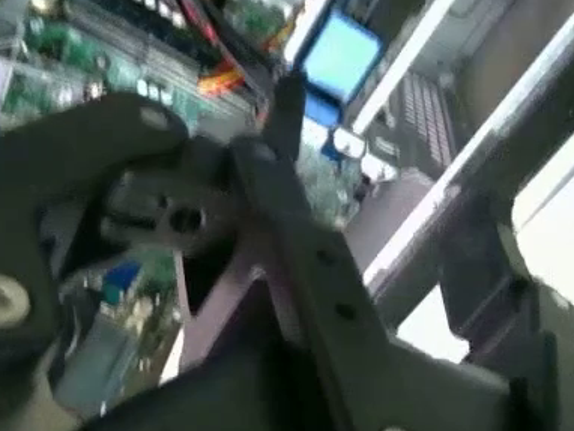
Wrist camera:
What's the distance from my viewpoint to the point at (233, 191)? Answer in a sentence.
In camera coordinates, the point at (233, 191) has a depth of 10.2cm.
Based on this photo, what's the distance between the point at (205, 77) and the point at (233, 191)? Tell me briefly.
Straight-line distance, the point at (205, 77) to the point at (233, 191): 23.5cm.
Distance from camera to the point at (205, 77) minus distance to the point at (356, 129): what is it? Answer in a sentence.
The distance from the camera to the point at (205, 77) minus the distance to the point at (356, 129) comes out to 8.5cm.
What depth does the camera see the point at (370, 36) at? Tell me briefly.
Measured from the camera, the point at (370, 36) is 21.7cm away.
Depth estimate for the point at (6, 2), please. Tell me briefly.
The camera is separated from the point at (6, 2) by 38.7cm.
